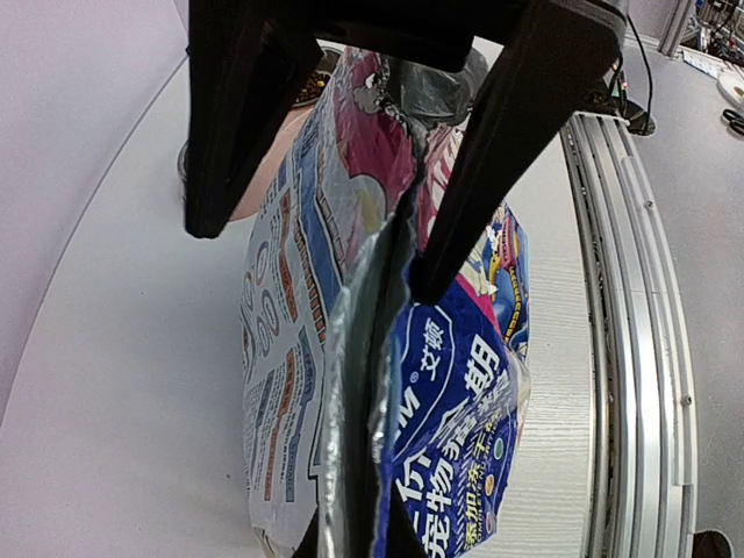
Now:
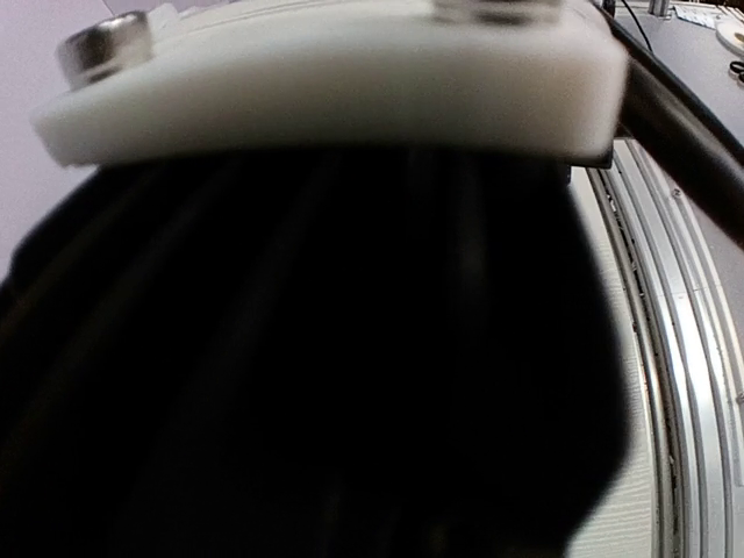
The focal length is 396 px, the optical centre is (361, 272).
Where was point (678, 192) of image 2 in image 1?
[651, 204]
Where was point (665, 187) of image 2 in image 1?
[639, 198]
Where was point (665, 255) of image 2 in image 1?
[630, 255]
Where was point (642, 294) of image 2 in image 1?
[602, 288]
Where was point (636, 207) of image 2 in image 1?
[609, 208]
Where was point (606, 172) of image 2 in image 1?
[586, 173]
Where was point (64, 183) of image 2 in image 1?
[66, 84]
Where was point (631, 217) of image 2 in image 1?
[603, 216]
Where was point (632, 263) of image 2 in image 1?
[597, 256]
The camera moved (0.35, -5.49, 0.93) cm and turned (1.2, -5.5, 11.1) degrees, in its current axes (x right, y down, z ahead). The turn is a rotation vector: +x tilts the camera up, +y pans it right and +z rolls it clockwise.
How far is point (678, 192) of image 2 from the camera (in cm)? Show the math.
In image 1: (651, 204)
Lens distortion: too large to triangulate
Depth by eye ≈ 35.9 cm
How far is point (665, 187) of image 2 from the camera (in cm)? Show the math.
In image 1: (639, 198)
Lens distortion: too large to triangulate
Depth by eye ≈ 37.0 cm
